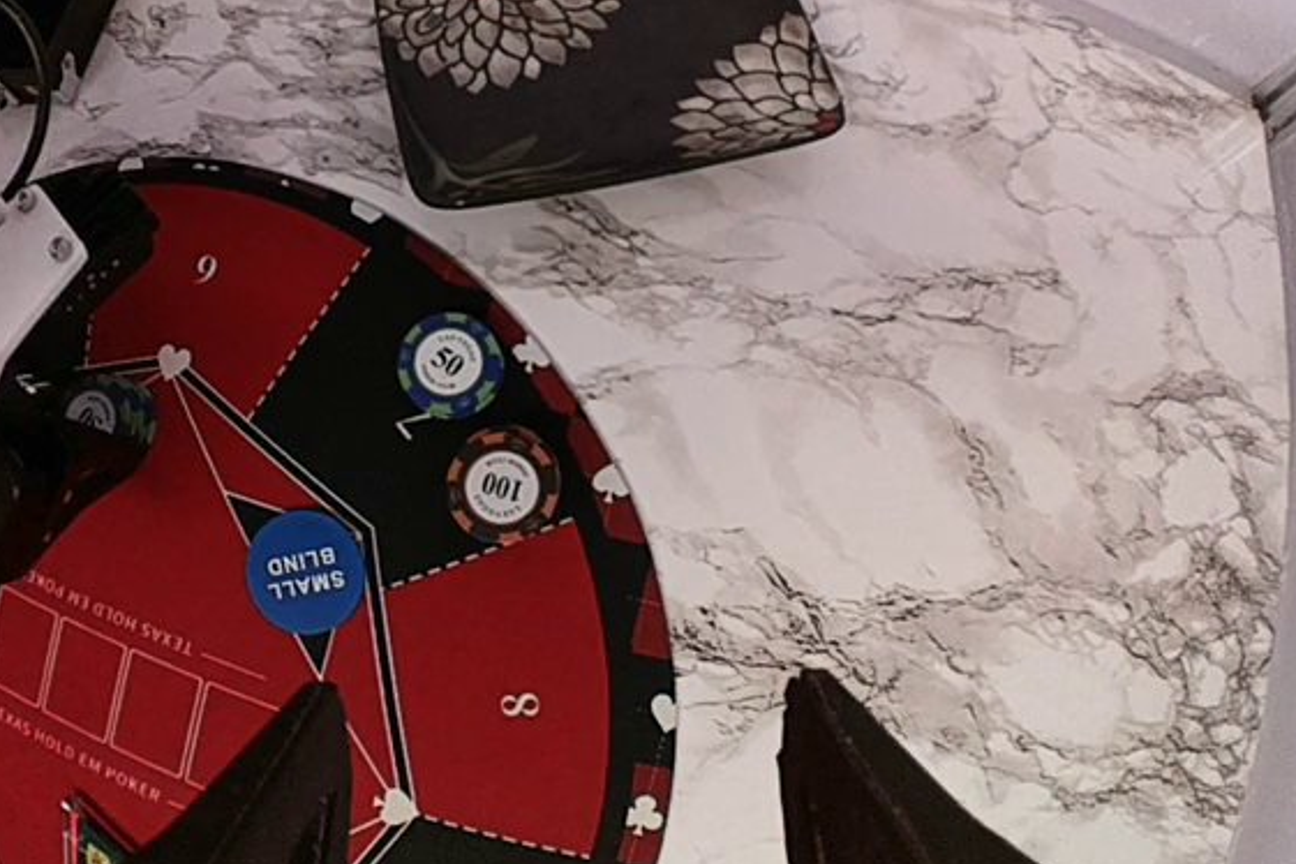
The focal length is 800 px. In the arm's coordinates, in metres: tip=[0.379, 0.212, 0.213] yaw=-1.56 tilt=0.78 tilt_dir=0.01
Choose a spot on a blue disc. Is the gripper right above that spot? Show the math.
Blue disc: pixel (308, 576)
Spot straight below the gripper: (562, 631)
Gap right in the image: about -0.097 m
Gap up in the image: about 0.019 m
Image right, in the arm's axes = (cos(yaw), sin(yaw)) = (cos(-1.56), sin(-1.56)) = (0.011, -1.000)
Image up, in the arm's axes = (-sin(yaw), cos(yaw)) = (1.000, 0.011)
Move = gap right * image right + gap up * image up = -0.097 * (0.011, -1.000) + 0.019 * (1.000, 0.011) = (0.018, 0.097) m
New position = tip + move = (0.379, 0.212) + (0.018, 0.097) = (0.397, 0.309) m
Length of the move = sqrt(0.018^2 + 0.097^2) = 0.099 m
Lined up (within 0.02 m)? 0.099 >= 0.02, so no
